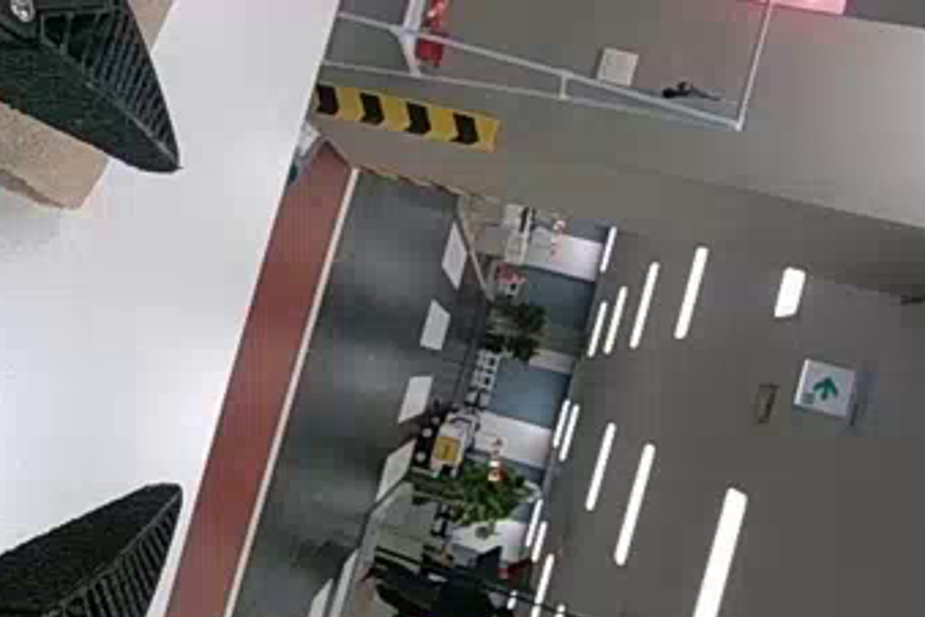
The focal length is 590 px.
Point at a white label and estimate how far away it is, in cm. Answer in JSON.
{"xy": [825, 394], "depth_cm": 276.9}
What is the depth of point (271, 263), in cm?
253.3
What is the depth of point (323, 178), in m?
2.829
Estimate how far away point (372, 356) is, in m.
4.702
